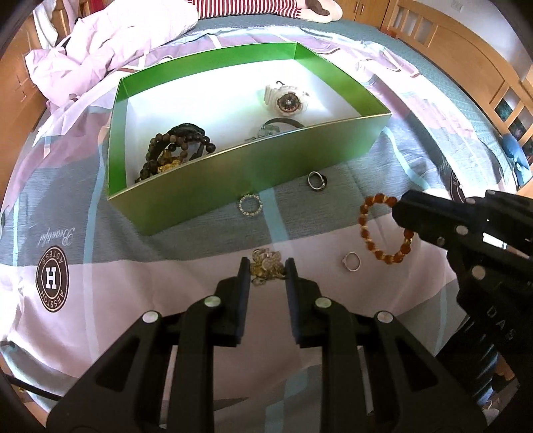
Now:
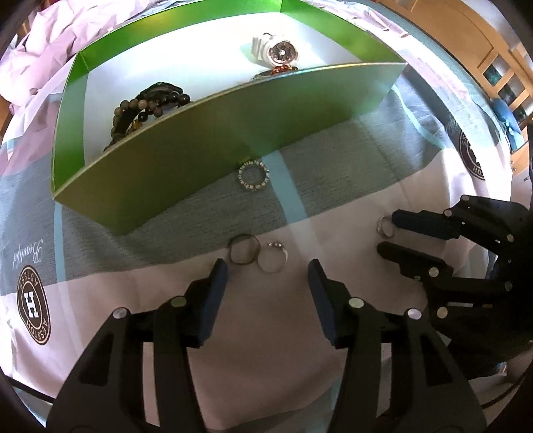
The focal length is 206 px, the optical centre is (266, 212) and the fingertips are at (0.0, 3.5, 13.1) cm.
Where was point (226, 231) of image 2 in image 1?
[225, 243]
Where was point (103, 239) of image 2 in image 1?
[130, 236]
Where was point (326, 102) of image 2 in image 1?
[319, 151]
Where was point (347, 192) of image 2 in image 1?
[324, 225]
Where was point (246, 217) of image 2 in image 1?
[240, 235]
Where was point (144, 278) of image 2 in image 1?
[158, 269]
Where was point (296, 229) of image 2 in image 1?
[278, 248]
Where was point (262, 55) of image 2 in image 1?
[271, 104]
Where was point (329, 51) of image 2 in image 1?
[330, 99]
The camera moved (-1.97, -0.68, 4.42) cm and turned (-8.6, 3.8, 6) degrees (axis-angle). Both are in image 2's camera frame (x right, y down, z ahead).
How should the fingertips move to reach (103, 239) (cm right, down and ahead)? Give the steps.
In image 1: (130, 236)
Lens distortion: too large to triangulate
Depth ≈ 11.3 cm
Right of the camera ≈ -11.8 cm
Down from the camera ≈ 2.0 cm
Offset = (right, down, depth) - fingertips = (-11.8, 2.0, 11.3) - (0.0, 3.5, 13.1) = (-11.8, -1.5, -1.8) cm
Between the fingers? no
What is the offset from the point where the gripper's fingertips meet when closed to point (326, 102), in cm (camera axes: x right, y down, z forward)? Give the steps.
In image 1: (319, 151)
Lens distortion: too large to triangulate
Depth ≈ 12.3 cm
Right of the camera ≈ 4.2 cm
Down from the camera ≈ -7.6 cm
Offset = (right, down, depth) - fingertips = (4.2, -7.6, 12.3) - (0.0, 3.5, 13.1) = (4.2, -11.1, -0.8) cm
Between the fingers? no
